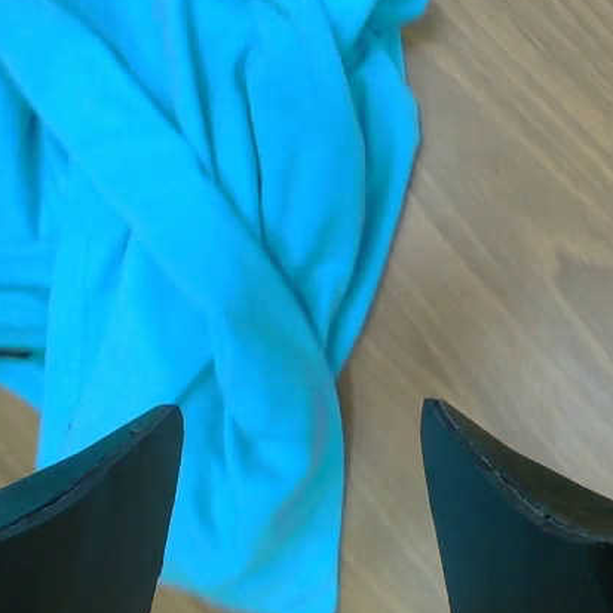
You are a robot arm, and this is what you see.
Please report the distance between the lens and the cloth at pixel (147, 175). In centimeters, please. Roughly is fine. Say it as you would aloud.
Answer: twenty-two centimetres
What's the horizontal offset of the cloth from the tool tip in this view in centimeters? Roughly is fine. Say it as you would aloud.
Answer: left: six centimetres
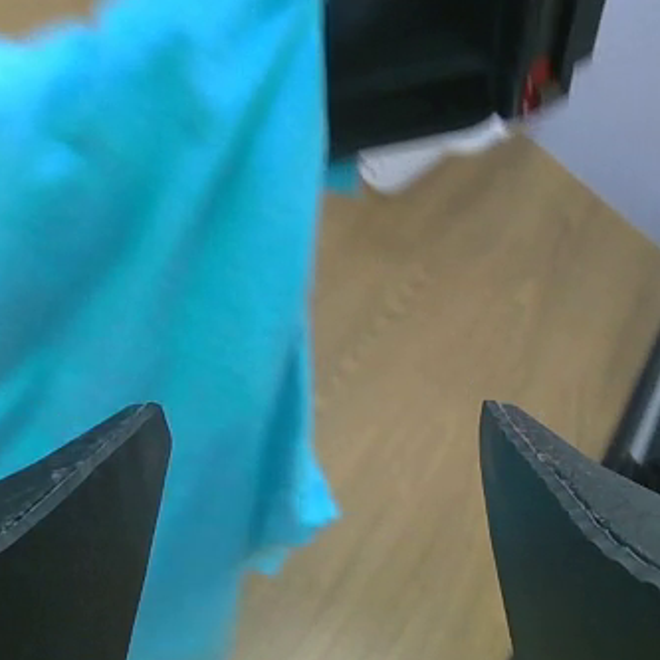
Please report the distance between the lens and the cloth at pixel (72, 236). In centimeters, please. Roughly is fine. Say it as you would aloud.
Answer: nineteen centimetres
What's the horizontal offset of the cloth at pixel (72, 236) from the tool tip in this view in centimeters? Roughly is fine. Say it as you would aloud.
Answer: left: six centimetres
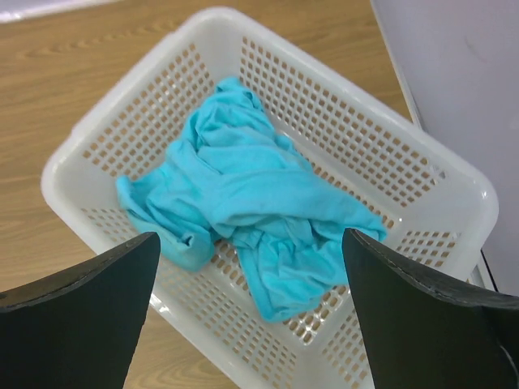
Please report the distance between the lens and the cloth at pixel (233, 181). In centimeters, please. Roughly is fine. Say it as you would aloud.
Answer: thirty-two centimetres
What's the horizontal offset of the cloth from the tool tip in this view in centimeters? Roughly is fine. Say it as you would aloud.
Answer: left: two centimetres
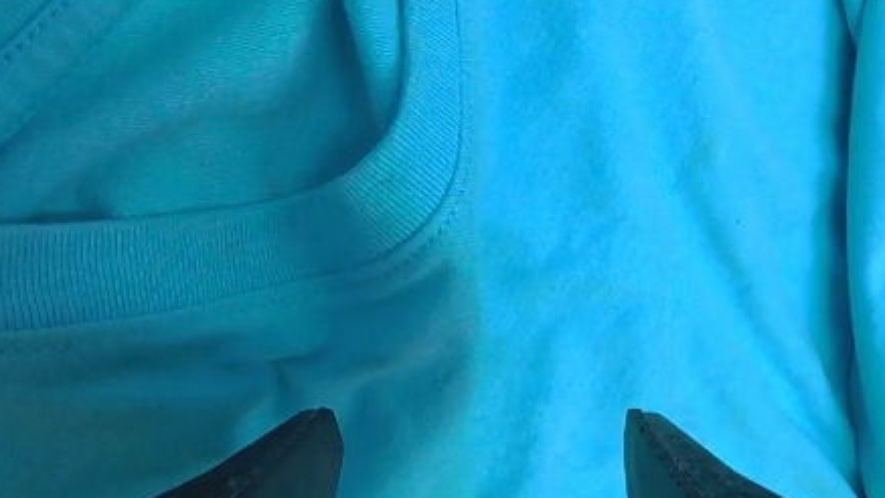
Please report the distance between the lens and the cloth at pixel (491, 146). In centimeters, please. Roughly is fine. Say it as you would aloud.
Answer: seventeen centimetres
